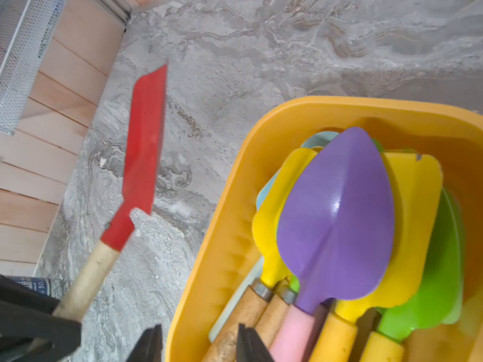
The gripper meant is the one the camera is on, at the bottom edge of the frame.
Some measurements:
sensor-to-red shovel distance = 16.5cm
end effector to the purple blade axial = 8.8cm
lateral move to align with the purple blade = 8.8cm right
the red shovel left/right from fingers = 7.6cm left
